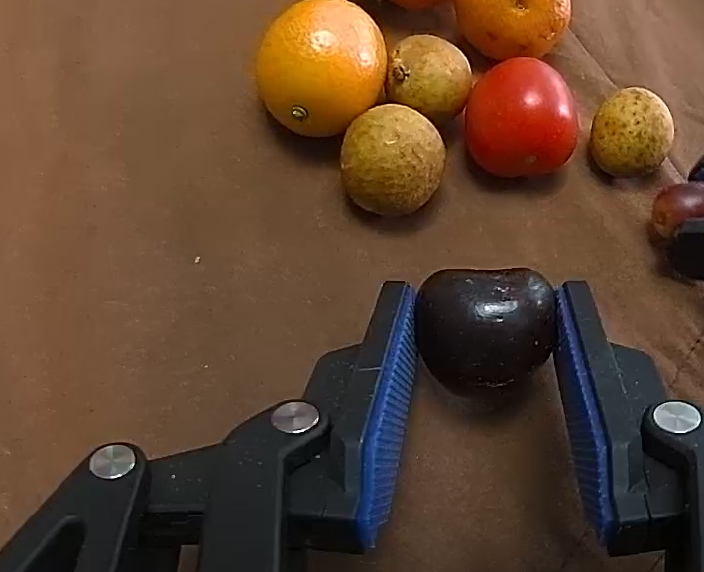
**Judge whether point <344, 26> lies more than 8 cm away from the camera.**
Yep

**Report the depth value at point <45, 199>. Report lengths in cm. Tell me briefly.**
From the lens, point <45, 199> is about 15 cm away.

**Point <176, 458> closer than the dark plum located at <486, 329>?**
Yep

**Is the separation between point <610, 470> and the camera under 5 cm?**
Nope

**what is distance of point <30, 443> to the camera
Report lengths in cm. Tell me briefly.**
The camera's distance to point <30, 443> comes out to 13 cm.

